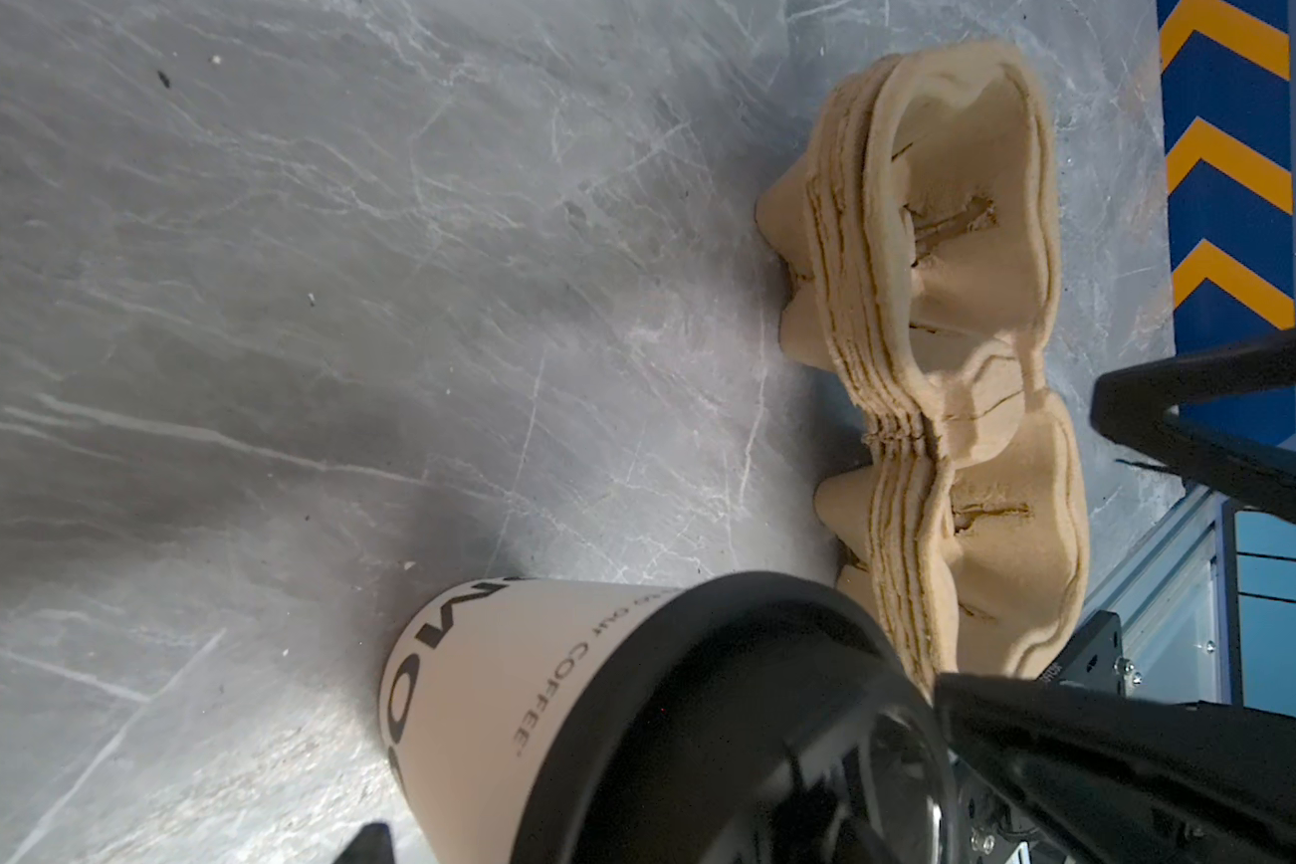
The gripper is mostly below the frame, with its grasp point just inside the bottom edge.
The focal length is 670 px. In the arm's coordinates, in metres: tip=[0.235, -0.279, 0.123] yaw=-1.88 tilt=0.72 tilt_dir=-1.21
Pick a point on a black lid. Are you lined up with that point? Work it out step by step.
Black lid: pixel (676, 823)
Where the gripper would land, going straight down: (617, 858)
Error right in the image ~ 0.001 m
Error up in the image ~ 0.010 m
Image right, in the arm's axes = (cos(yaw), sin(yaw)) = (cos(-1.88), sin(-1.88)) = (-0.304, -0.953)
Image up, in the arm's axes = (-sin(yaw), cos(yaw)) = (0.953, -0.304)
Move = error right * image right + error up * image up = 0.001 * (-0.304, -0.953) + 0.010 * (0.953, -0.304) = (0.009, -0.004) m
New position = tip + move = (0.235, -0.279) + (0.009, -0.004) = (0.244, -0.283) m
Length of the move = sqrt(0.009**2 + (-0.004)**2) = 0.010 m
Lined up (within 0.02 m)? 0.010 < 0.02, so yes
